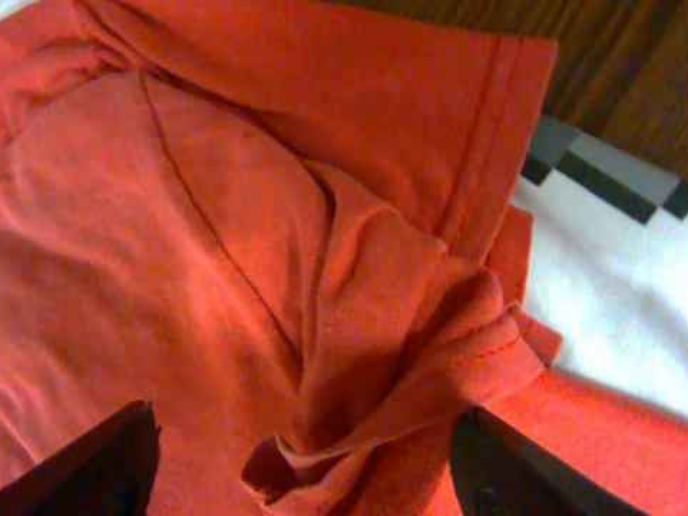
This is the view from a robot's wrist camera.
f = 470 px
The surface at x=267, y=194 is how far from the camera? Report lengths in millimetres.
133

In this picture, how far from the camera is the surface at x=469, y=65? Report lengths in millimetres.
138

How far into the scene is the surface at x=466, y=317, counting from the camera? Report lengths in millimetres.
111

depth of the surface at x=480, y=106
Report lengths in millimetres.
136

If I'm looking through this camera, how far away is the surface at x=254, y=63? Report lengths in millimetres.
149

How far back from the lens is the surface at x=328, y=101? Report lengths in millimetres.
144

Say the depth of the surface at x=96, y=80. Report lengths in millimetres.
156

